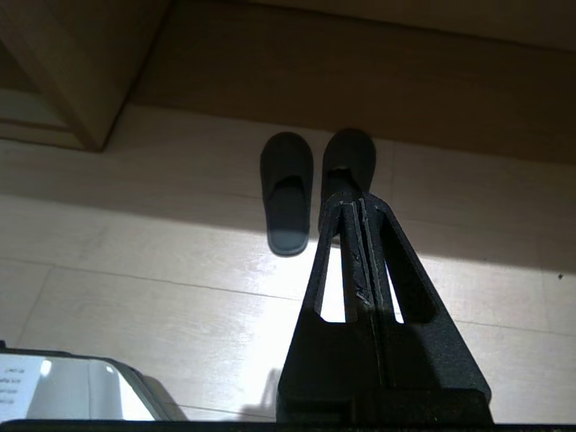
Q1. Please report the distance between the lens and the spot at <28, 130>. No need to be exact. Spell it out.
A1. eighty-two centimetres

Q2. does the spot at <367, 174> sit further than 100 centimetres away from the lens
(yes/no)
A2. no

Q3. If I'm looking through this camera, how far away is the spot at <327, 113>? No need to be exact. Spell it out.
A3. eighty-nine centimetres

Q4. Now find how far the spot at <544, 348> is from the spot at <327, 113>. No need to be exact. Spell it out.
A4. sixty-five centimetres

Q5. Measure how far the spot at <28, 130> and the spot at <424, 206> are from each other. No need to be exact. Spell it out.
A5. eighty-one centimetres

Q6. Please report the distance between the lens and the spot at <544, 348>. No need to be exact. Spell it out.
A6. sixty-five centimetres

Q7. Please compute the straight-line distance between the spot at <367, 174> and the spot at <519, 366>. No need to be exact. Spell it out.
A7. forty-five centimetres

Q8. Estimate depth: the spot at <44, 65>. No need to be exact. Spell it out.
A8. sixty-five centimetres

